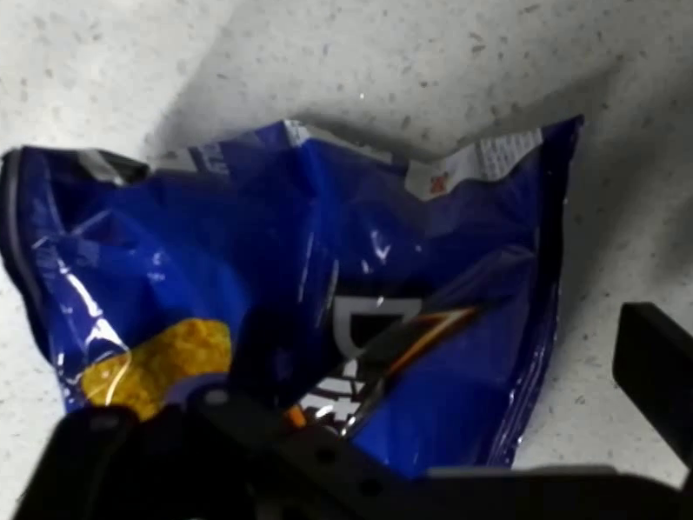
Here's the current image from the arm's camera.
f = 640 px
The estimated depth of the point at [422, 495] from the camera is 8.3 cm.
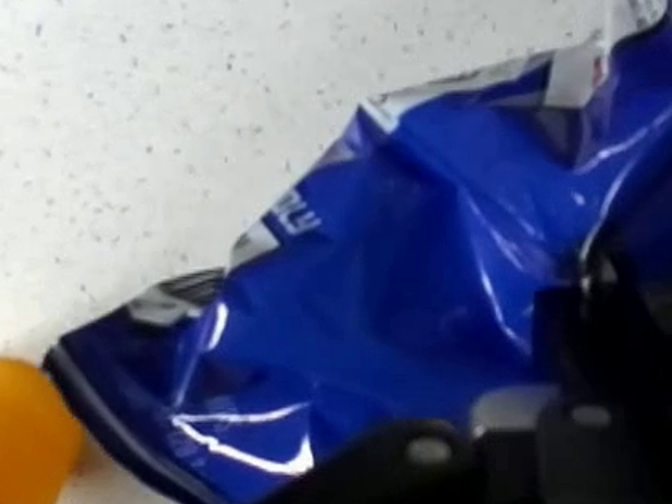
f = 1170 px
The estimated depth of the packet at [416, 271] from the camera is 16.7 cm.
